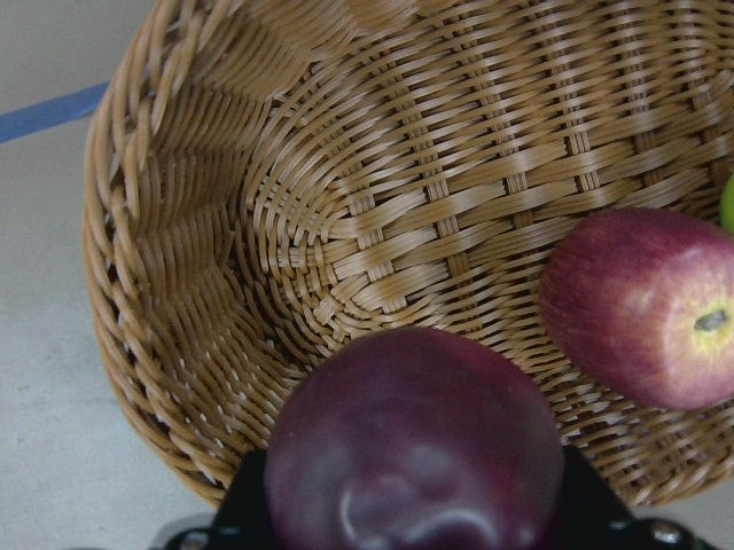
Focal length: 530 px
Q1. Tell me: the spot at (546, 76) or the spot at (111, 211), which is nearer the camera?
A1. The spot at (111, 211)

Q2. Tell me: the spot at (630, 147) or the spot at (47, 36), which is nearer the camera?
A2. The spot at (47, 36)

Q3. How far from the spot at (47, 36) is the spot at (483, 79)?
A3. 172 mm

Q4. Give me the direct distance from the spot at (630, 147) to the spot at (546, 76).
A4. 51 mm

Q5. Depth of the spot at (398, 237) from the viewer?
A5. 232 mm

